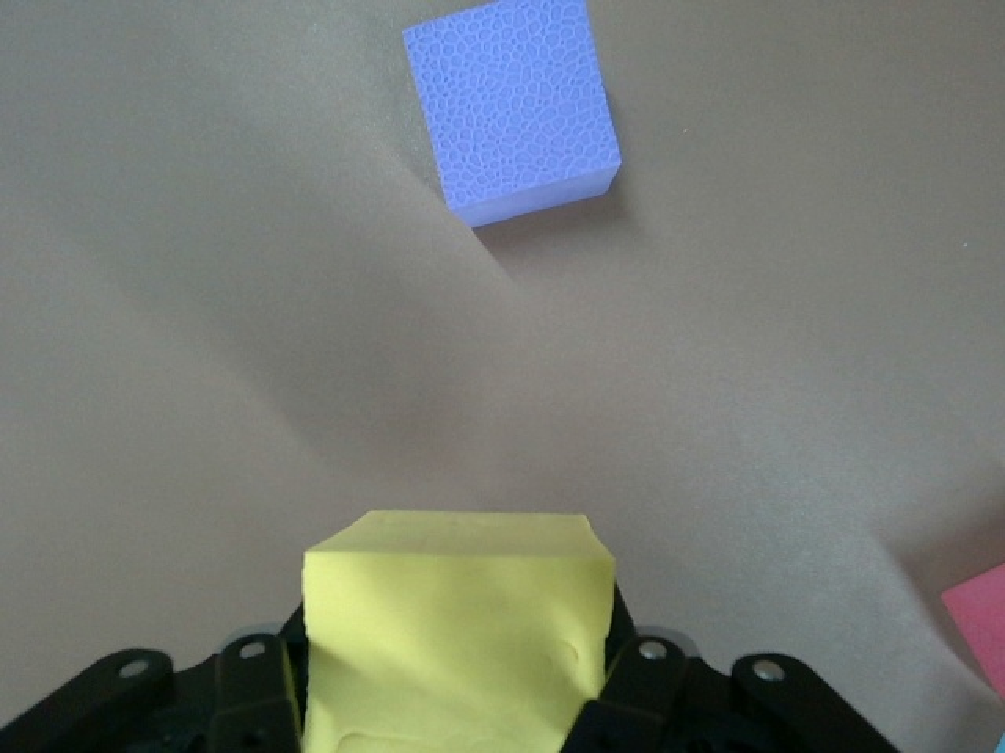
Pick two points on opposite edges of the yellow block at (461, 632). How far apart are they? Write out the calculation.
Physical size: about 6.1 cm
Edges: (306, 632), (606, 632)
Size in the image = 606 - 306 = 300 px
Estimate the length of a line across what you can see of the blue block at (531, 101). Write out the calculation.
Physical size: about 6.0 cm
Edges: (429, 128), (602, 83)
Size in the image = sqrt((602 - 429)^2 + (128 - 83)^2) = 179 px
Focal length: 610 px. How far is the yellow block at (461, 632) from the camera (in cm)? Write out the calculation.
Depth = focal length * physical size / size in the image = 610 * 6.1 / 300 = 12.4 cm
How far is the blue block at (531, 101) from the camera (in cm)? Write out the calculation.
Depth = focal length * physical size / size in the image = 610 * 6.0 / 179 = 20.4 cm
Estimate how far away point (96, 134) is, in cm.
27.0
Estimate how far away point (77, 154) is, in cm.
27.2
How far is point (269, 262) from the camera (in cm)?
27.6
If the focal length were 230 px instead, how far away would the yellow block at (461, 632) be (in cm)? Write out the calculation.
Depth = focal length * physical size / size in the image = 230 * 6.1 / 300 = 4.7 cm
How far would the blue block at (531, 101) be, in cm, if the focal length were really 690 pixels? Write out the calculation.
Depth = focal length * physical size / size in the image = 690 * 6.0 / 179 = 23.1 cm
